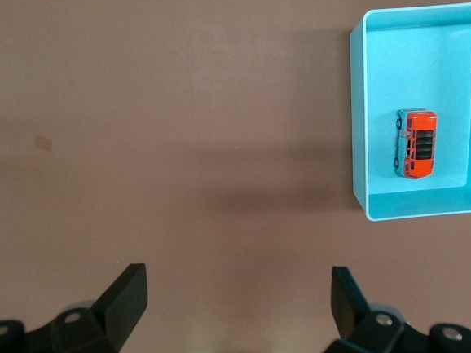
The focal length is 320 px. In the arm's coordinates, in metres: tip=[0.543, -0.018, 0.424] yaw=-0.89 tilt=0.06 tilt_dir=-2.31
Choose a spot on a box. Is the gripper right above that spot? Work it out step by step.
Box: pixel (357, 125)
Spot straight below the gripper: (252, 151)
Error right in the picture ≈ 0.181 m
Error up in the picture ≈ 0.047 m
Picture right, in the arm's axes = (cos(yaw), sin(yaw)) = (cos(-0.89), sin(-0.89)) = (0.629, -0.777)
Picture up, in the arm's axes = (-sin(yaw), cos(yaw)) = (0.777, 0.629)
Move = error right × picture right + error up × picture up = 0.181 × (0.629, -0.777) + 0.047 × (0.777, 0.629) = (0.150, -0.111) m
New position = tip + move = (0.543, -0.018) + (0.150, -0.111) = (0.693, -0.129) m
Distance to move = √(0.150² + (-0.111)²) = 0.187 m
Lined up (within 0.02 m)? 0.187 ≥ 0.02, so no
